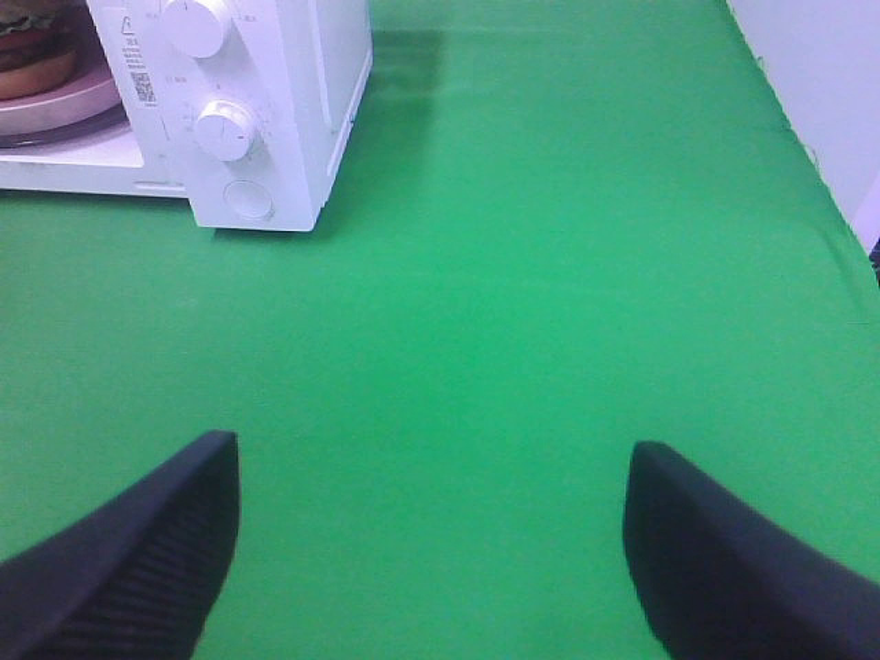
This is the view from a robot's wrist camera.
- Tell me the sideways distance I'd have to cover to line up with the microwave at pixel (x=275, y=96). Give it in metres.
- left 0.101 metres
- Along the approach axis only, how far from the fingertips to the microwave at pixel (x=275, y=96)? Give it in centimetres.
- about 37.4 centimetres
